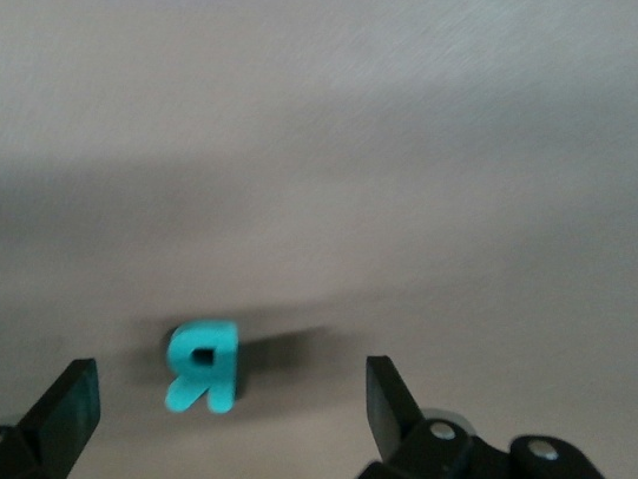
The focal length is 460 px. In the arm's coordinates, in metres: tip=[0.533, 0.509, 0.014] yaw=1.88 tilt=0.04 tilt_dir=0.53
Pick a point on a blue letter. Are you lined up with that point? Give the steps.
Blue letter: at (202, 354)
Where the gripper would land: (233, 358)
Offset right in the picture ≈ -0.012 m
Offset up in the picture ≈ -0.001 m
Picture right, in the arm's axes = (cos(yaw), sin(yaw)) = (cos(1.88), sin(1.88)) = (-0.304, 0.953)
Picture up, in the arm's axes = (-sin(yaw), cos(yaw)) = (-0.953, -0.304)
Move = offset right × picture right + offset up × picture up = -0.012 × (-0.304, 0.953) + (-0.001) × (-0.953, -0.304) = (0.005, -0.011) m
New position = tip + move = (0.533, 0.509) + (0.005, -0.011) = (0.538, 0.498) m
Distance to move = √(0.005² + (-0.011)²) = 0.012 m
Lined up (within 0.02 m)? 0.012 < 0.02, so yes
